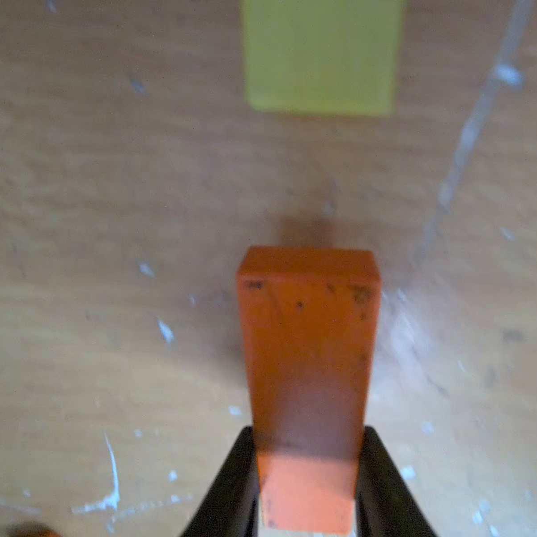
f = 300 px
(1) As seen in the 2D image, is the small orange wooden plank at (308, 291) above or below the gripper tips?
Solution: Above.
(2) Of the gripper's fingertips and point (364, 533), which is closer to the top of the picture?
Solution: The gripper's fingertips.
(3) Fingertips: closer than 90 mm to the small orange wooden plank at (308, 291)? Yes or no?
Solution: Yes.
